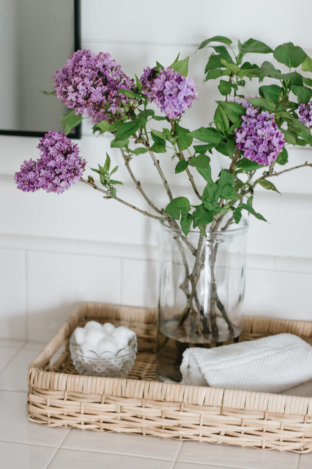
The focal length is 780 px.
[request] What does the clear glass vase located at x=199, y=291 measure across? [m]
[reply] I'd say 0.136 metres.
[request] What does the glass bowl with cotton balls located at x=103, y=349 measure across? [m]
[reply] I'd say 0.105 metres.
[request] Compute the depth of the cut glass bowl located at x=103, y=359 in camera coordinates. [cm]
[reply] Somewhere near 119.8 centimetres.
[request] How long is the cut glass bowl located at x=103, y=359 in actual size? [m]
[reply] Around 0.097 metres, longest side.
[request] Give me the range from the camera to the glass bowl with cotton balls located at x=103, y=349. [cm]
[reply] Somewhere near 120.5 centimetres.
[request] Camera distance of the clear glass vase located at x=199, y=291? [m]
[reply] Maybe 1.206 metres.
